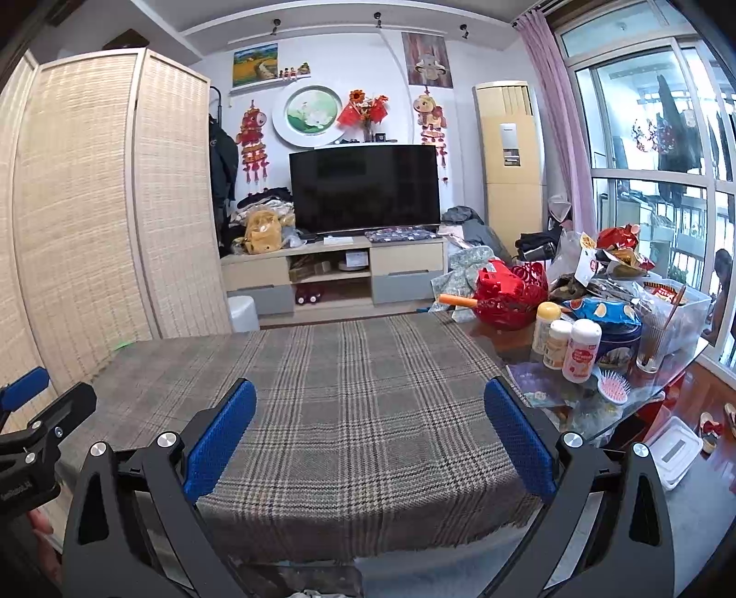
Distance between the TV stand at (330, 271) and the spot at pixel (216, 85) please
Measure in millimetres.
Straight line: 1939 millimetres.

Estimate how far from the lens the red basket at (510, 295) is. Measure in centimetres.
The depth is 56.2 centimetres.

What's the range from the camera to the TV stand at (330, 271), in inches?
Around 71.0 inches.

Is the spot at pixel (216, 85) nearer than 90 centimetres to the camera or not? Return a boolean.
false

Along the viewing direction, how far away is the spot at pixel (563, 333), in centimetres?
Looks like 41.7 centimetres.

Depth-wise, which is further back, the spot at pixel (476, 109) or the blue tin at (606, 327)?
The spot at pixel (476, 109) is further away.

